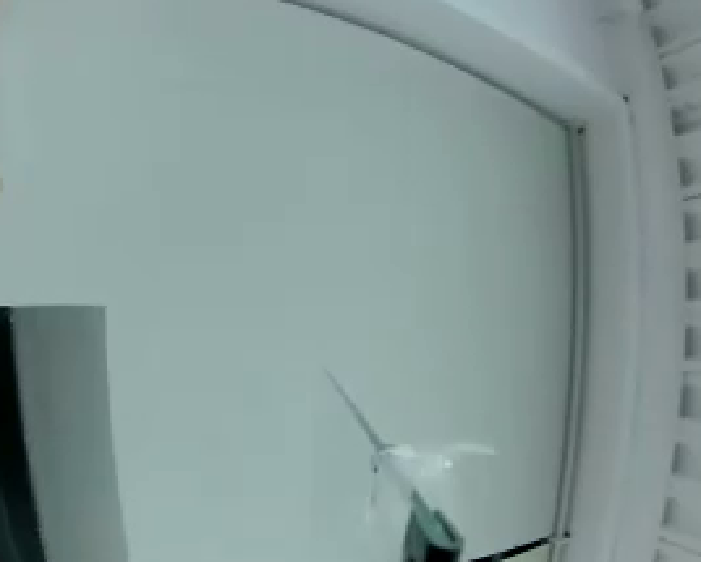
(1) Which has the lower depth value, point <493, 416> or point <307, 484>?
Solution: Point <307, 484>.
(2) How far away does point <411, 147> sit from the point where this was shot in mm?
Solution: It's roughly 1263 mm from the lens.
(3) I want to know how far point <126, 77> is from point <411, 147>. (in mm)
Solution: Looks like 804 mm.
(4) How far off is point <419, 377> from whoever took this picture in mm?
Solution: It's roughly 1151 mm from the lens.
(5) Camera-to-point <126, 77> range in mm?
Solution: Approximately 934 mm.
